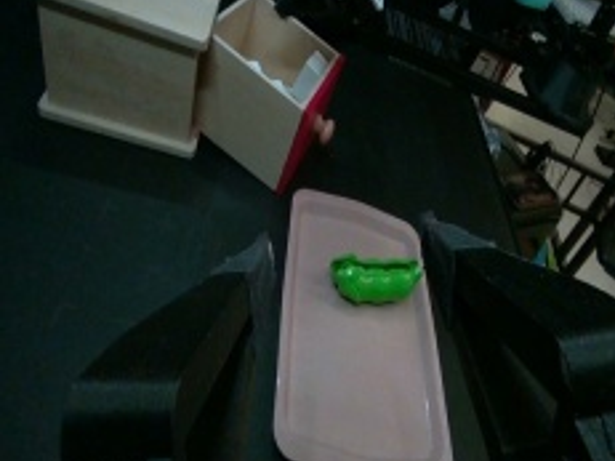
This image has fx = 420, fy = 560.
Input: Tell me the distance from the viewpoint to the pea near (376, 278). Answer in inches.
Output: ~15.4 in
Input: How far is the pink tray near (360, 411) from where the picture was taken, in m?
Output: ~0.347 m
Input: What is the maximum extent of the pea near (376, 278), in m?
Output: ~0.085 m
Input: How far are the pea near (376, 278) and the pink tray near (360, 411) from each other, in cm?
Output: ~8.9 cm
